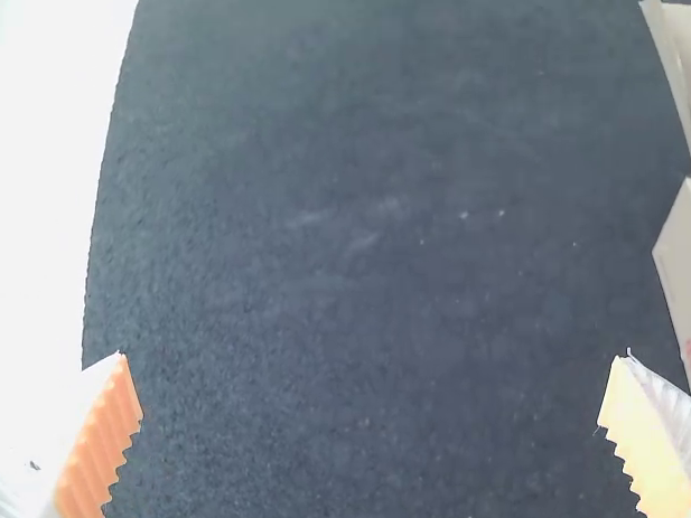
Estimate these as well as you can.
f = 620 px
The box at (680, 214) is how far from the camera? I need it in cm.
33.1cm
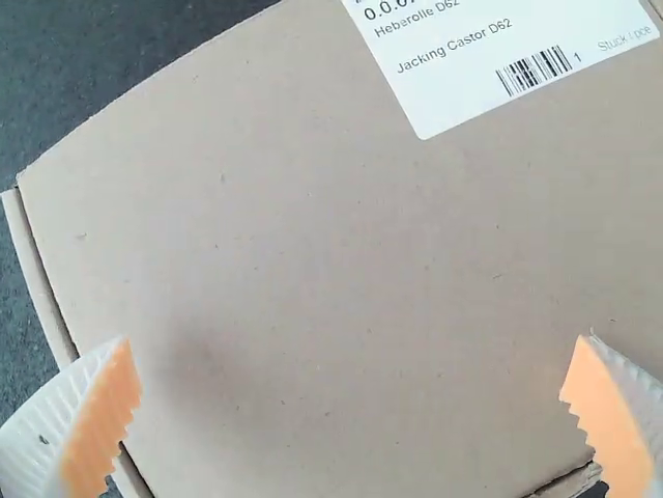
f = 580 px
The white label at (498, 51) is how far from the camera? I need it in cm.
12.0cm
